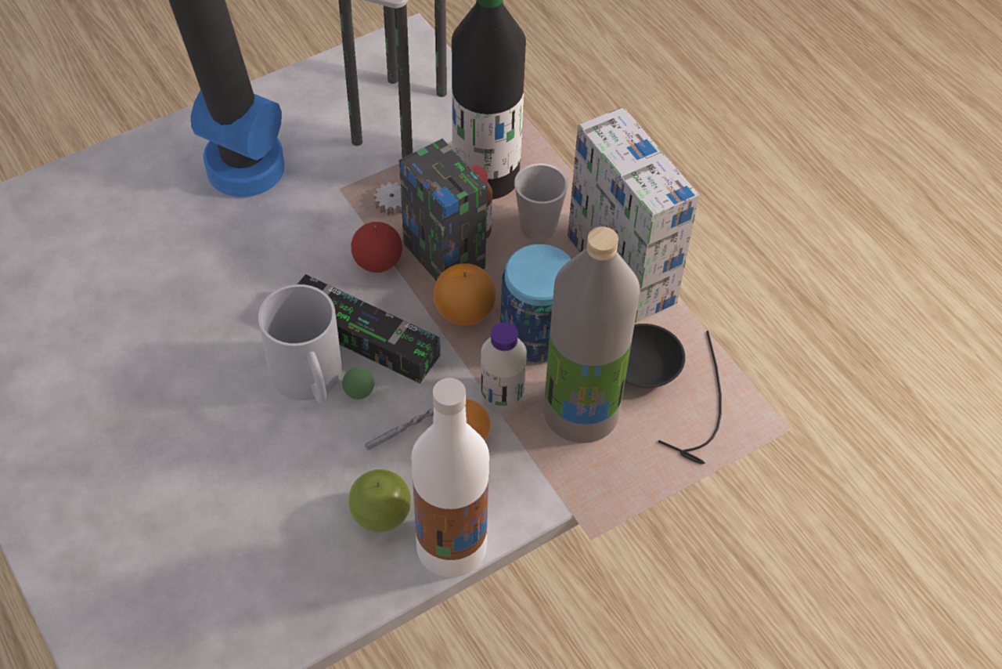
If I'm looking through this camera, how far away is the bottle located at column 450, row 487?
Answer:
1.3 metres
Give an estimate of the distance between point column 560, row 434 and the bottle located at column 450, row 487.
Answer:
0.3 metres
Judging by depth only, is the bowl located at column 654, row 356 nearer to the viewer than point column 770, row 606?
Answer:
Yes
Estimate, in the real 3D scene, the distance from point column 64, row 577 to the bowl located at column 654, row 356.
Answer:
0.7 metres
Please identify which of point column 298, row 59 and point column 578, row 442 is nearest the camera.
Answer:
Point column 578, row 442
Kindly provide the distance between point column 578, row 442 and point column 456, row 126.
Answer:
0.4 metres
Give the depth of point column 560, row 434 relative to the camera.
Answer:
1.6 metres
Check whether point column 456, row 126 lies at a greater depth than point column 64, row 577.
Answer:
Yes
